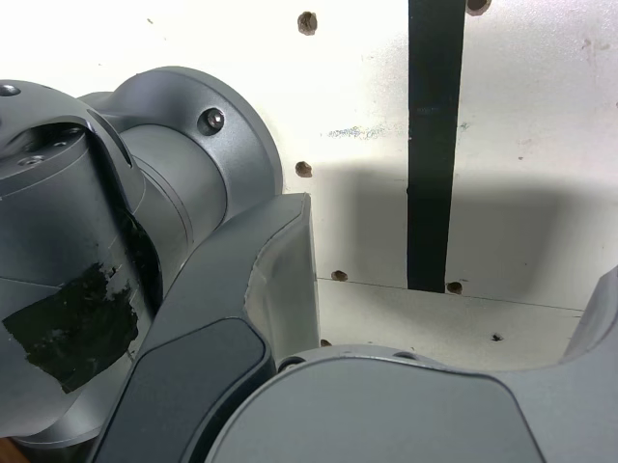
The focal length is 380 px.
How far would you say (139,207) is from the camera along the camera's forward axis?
0.453ft

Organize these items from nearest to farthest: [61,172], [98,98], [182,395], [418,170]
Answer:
1. [182,395]
2. [61,172]
3. [418,170]
4. [98,98]

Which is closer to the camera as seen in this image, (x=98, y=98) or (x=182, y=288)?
(x=182, y=288)

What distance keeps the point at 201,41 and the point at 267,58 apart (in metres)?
0.034

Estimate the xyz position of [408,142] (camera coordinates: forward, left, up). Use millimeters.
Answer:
(169, -46, 40)

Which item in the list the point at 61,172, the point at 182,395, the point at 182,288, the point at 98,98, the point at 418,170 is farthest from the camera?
the point at 98,98

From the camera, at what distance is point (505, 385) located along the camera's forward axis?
0.055 meters

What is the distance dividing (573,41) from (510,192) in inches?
2.40

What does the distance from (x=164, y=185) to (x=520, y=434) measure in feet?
0.476

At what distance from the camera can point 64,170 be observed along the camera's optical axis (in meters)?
0.106

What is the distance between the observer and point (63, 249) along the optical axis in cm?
10.9

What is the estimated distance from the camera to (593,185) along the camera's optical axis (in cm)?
15.5

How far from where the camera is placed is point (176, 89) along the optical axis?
175 millimetres

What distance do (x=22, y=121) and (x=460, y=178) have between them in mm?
163

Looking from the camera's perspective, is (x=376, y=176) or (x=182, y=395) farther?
(x=376, y=176)

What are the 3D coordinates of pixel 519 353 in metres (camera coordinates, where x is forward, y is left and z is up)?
(0.217, -0.123, -0.070)

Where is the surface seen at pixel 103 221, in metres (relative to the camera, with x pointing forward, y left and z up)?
(0.121, 0.065, 0.003)

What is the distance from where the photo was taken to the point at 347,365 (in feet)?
0.199

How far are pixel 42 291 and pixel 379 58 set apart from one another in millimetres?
146

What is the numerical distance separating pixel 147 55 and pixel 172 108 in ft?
0.118

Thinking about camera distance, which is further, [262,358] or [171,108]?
[171,108]

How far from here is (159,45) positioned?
0.594 feet

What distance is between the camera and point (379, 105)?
0.164 meters
